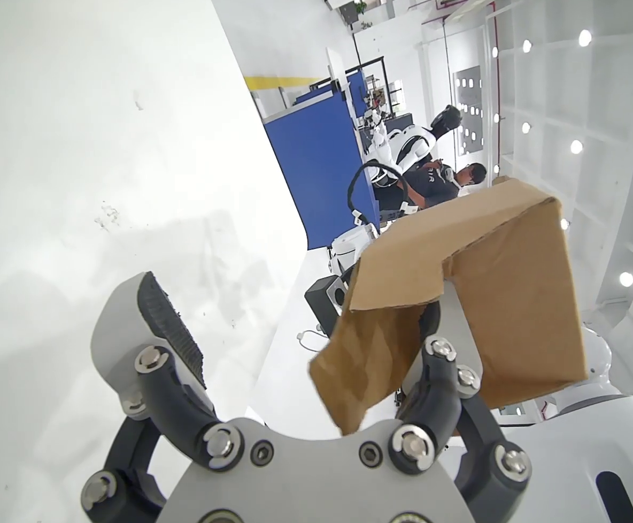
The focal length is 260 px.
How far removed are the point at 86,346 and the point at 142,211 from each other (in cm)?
13.4

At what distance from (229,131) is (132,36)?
0.550 feet

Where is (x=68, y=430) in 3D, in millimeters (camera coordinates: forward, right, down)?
(161, -178, 120)

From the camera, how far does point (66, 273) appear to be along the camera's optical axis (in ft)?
0.602

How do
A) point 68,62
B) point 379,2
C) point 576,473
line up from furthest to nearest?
point 379,2 → point 576,473 → point 68,62

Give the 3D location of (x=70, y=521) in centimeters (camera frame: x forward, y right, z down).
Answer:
(14.3, -17.3, 18.1)

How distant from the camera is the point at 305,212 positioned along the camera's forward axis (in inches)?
48.39

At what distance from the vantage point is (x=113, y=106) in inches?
9.49

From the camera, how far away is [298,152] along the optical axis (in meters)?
1.065

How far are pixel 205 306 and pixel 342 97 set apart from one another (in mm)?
920

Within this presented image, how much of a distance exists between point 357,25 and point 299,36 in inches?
115.96

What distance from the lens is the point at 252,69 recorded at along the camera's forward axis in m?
2.099

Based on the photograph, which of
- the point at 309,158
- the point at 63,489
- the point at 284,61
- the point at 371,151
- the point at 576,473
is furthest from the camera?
the point at 284,61

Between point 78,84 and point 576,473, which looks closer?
point 78,84

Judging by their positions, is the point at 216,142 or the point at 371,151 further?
the point at 371,151

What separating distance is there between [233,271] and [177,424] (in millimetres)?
321

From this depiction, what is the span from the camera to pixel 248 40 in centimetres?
211.0

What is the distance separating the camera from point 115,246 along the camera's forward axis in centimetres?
22.3

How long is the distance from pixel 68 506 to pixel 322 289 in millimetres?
253

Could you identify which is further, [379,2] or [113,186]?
[379,2]

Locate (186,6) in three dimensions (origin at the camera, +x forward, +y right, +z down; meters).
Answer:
(0.366, -0.192, -0.379)

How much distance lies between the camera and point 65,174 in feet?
0.638

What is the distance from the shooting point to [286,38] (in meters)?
3.038
